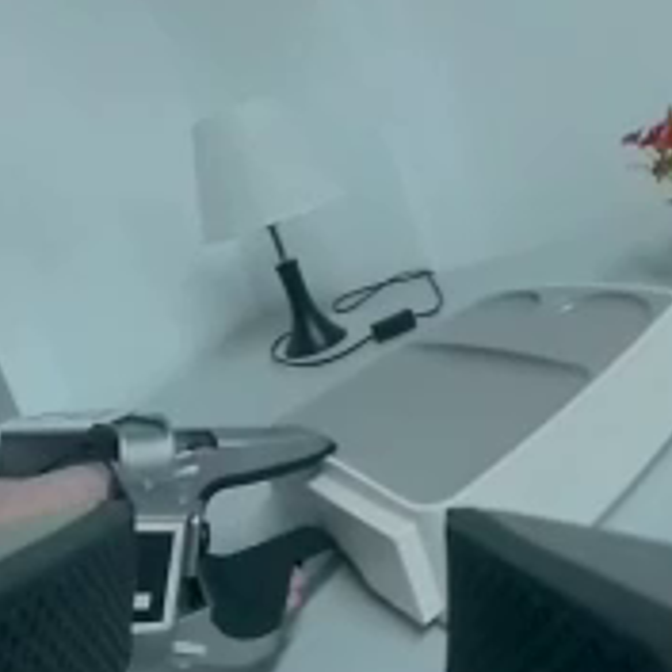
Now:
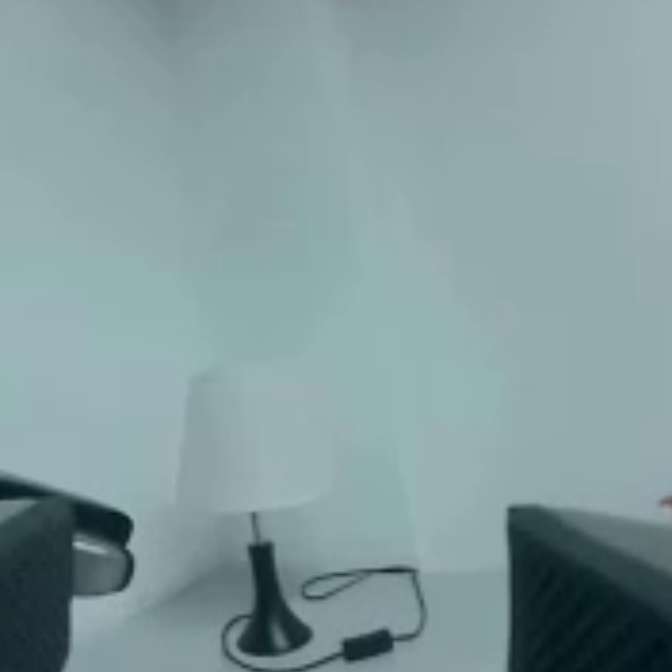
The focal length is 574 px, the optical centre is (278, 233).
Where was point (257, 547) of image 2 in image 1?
[284, 266]
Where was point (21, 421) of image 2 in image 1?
[48, 213]
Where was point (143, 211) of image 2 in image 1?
[114, 4]
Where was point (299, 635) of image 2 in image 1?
[336, 334]
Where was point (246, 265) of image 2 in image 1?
[224, 32]
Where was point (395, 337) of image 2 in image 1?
[376, 67]
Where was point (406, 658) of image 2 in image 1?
[429, 330]
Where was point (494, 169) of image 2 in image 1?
out of view
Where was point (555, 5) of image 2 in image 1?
out of view
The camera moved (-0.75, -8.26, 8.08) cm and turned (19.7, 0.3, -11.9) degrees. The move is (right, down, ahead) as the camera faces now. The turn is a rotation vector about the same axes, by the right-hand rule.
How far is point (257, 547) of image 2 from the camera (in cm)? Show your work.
In image 1: (284, 266)
Lens distortion: too large to triangulate
Depth by eye ≈ 68.7 cm
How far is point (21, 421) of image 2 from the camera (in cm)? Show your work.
In image 1: (48, 213)
Lens distortion: too large to triangulate
Depth by eye ≈ 73.8 cm
